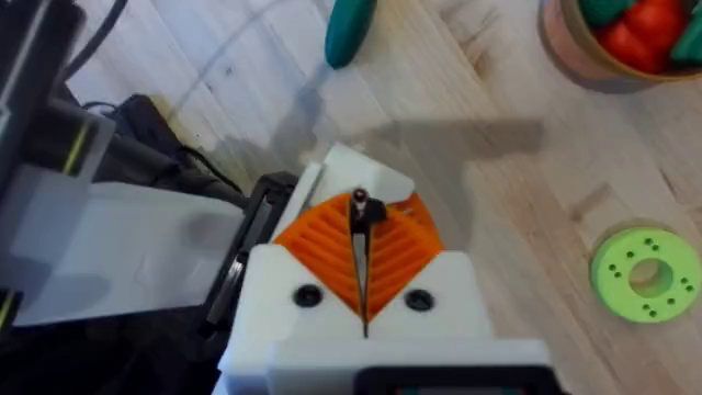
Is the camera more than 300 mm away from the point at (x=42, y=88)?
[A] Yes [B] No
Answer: B
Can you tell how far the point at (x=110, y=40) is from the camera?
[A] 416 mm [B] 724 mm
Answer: A
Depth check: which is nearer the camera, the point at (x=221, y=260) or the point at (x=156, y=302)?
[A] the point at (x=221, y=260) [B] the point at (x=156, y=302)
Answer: B
